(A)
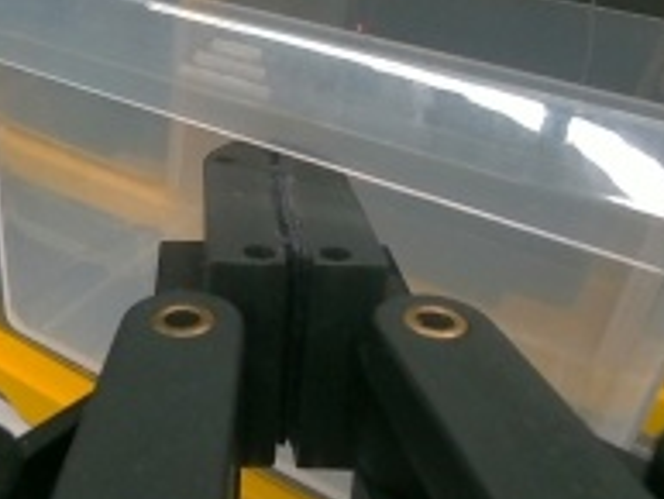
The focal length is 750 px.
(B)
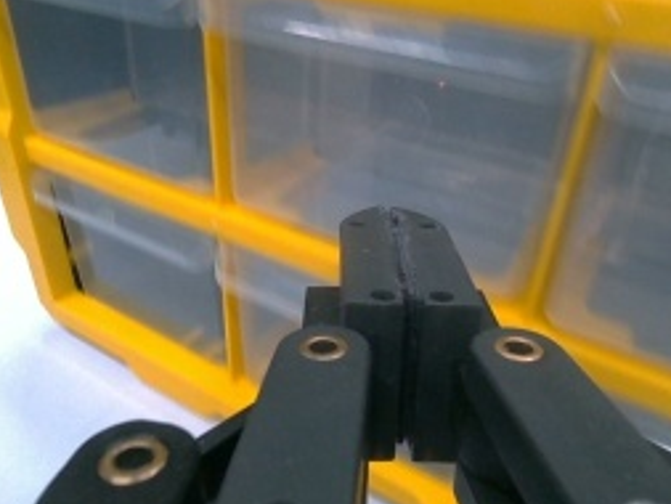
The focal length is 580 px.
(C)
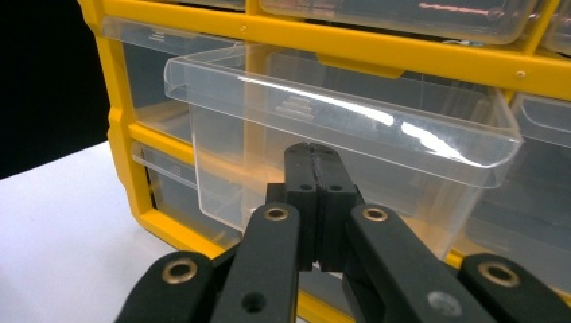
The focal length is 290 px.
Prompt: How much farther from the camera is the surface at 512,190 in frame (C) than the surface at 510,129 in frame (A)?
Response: 1.7 in

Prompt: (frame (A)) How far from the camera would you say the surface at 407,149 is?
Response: 3.5 in

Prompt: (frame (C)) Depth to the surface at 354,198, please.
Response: 3.3 in

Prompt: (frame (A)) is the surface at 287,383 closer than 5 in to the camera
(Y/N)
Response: Y

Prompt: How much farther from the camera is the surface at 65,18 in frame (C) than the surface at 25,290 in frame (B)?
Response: 11.6 in

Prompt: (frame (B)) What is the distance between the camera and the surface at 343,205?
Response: 7.8 in

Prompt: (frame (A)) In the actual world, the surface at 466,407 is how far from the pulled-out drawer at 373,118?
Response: 1.5 in

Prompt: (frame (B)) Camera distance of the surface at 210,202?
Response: 9.0 in

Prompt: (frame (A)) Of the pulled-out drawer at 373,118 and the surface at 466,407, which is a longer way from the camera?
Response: the pulled-out drawer at 373,118

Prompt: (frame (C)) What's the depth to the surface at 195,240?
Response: 10.4 in

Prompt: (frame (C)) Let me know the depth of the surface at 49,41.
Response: 25.7 in

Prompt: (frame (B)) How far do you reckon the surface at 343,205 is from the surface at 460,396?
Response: 4.8 in

